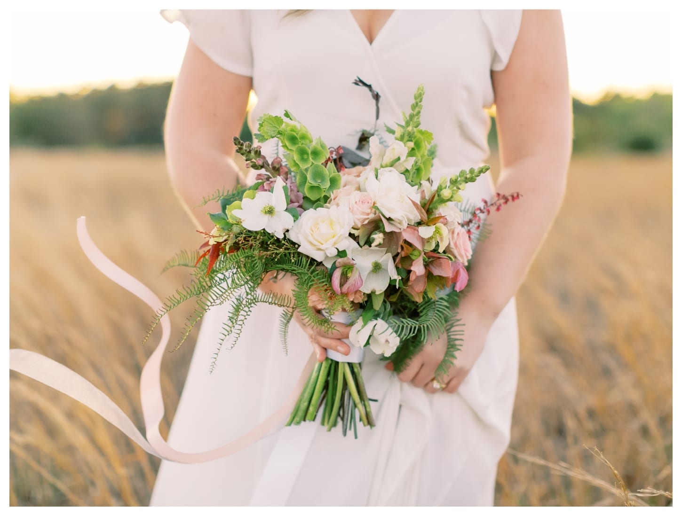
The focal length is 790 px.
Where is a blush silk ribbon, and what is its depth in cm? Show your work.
Pixel: (146, 378)
Opposite edges: (10, 349), (251, 443)
Size in pixels = √((251 - 10)² + (443 - 349)²) = 259 px
Real size ≈ 33.9 cm
Distance from the camera = focal length × real size / size in pixels = 790 × 33.9 / 259 = 103.4 cm
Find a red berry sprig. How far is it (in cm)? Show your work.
Pixel: (486, 210)
Opposite edges: (463, 228), (517, 191)
Size in pixels = √((517 - 463)² + (228 - 191)²) = 65 px
Real size ≈ 8.1 cm
Distance from the camera = focal length × real size / size in pixels = 790 × 8.1 / 65 = 98.4 cm
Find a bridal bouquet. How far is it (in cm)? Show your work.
Pixel: (341, 253)
Opposite edges: (158, 313), (518, 196)
Size in pixels = √((518 - 158)² + (313 - 196)²) = 379 px
Real size ≈ 44.1 cm
Distance from the camera = focal length × real size / size in pixels = 790 × 44.1 / 379 = 91.9 cm
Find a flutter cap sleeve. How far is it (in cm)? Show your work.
Pixel: (219, 35)
Opposite edges: (163, 10), (252, 59)
Size in pixels = √((252 - 163)² + (59 - 10)²) = 102 px
Real size ≈ 13.6 cm
Distance from the camera = focal length × real size / size in pixels = 790 × 13.6 / 102 = 105.3 cm
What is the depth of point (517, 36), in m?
1.061
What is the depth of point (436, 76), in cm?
104.9
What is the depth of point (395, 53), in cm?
105.2
